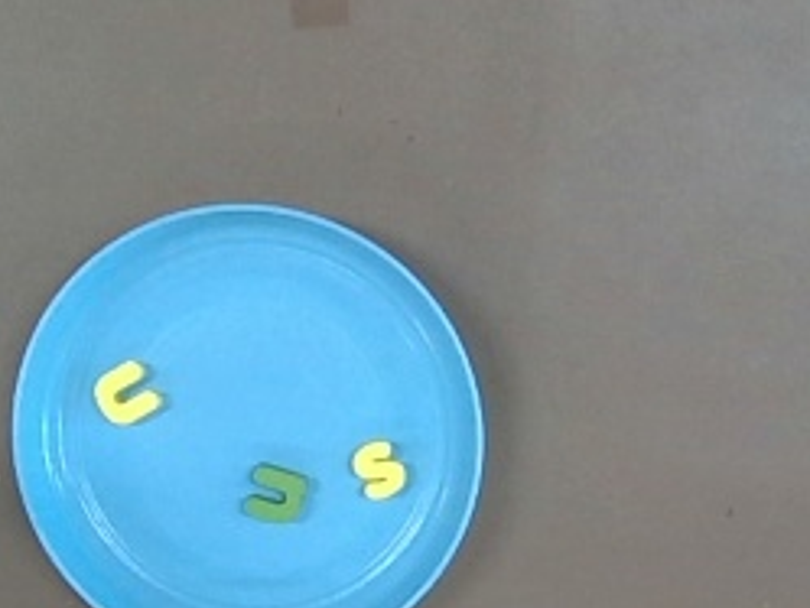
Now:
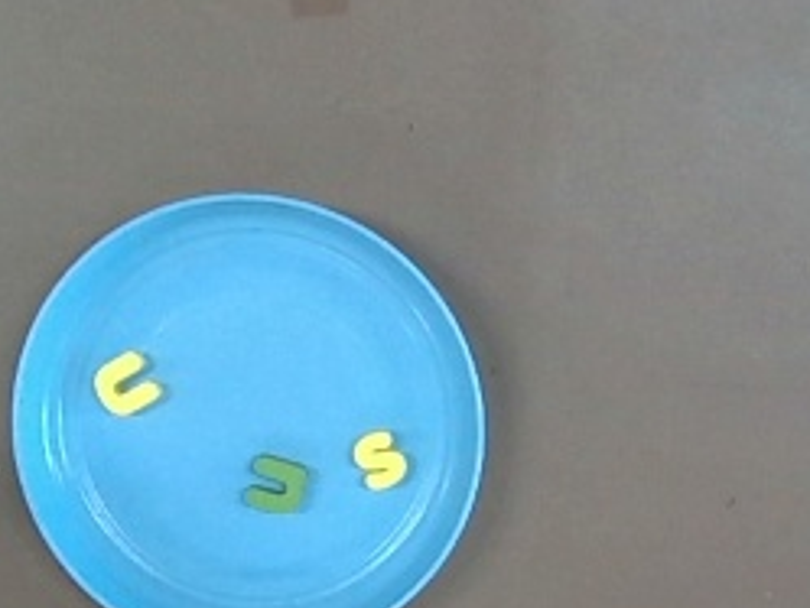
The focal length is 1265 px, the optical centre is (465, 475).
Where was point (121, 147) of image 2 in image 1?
[122, 158]
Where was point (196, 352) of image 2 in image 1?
[197, 362]
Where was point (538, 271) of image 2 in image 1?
[537, 281]
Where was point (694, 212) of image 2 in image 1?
[693, 224]
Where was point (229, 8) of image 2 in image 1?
[230, 19]
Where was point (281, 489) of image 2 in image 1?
[280, 498]
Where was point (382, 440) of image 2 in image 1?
[381, 450]
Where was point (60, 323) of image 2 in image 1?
[60, 332]
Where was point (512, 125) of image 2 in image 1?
[512, 136]
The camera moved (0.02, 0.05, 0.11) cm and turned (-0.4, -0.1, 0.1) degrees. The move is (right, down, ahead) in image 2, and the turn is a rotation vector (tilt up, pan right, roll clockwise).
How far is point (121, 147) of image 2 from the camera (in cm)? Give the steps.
Same point in image 1: (122, 158)
Lens distortion: small
Corrected for the turn = (122, 158) rotated by (0.4, 0.1, -0.1) degrees = (123, 149)
Disparity in x = 123 − 121 = 2 px, too small to triangulate
Estimated depth ≈ 53.2 cm
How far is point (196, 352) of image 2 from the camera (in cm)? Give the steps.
Same point in image 1: (197, 362)
Lens distortion: small
Corrected for the turn = (197, 362) rotated by (0.4, 0.1, -0.1) degrees = (199, 354)
Disparity in x = 199 − 196 = 3 px, too small to triangulate
Estimated depth ≈ 54.3 cm
